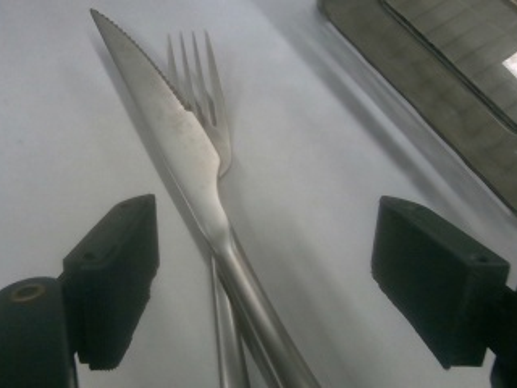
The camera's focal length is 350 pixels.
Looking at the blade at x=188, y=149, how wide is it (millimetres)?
A grasp on the blade at x=188, y=149 requires a jaw opening of about 17 mm.
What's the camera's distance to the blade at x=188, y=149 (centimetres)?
The blade at x=188, y=149 lies at roughly 14.2 cm from the camera.
